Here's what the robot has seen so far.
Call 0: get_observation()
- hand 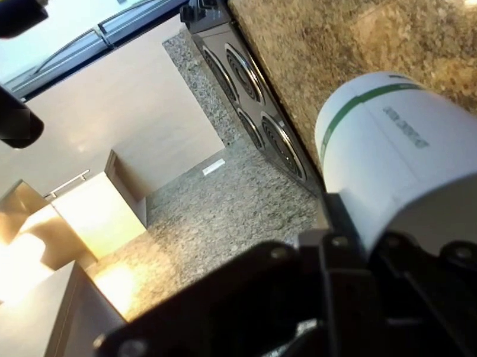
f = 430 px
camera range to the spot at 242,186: 183 cm.
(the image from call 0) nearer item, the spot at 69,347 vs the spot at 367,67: The spot at 367,67.
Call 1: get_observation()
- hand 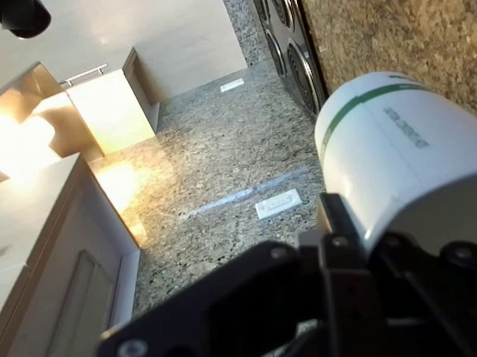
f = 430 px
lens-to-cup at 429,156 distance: 13 cm.
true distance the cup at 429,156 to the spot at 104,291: 91 cm.
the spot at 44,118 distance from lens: 174 cm.
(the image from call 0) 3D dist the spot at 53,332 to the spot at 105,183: 125 cm.
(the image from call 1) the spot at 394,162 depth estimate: 13 cm.
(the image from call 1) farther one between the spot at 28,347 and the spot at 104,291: The spot at 104,291.
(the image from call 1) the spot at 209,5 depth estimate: 230 cm.
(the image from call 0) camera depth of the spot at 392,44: 44 cm.
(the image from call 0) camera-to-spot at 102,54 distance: 229 cm.
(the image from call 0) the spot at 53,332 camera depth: 75 cm.
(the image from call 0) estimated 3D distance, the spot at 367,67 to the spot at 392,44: 8 cm.
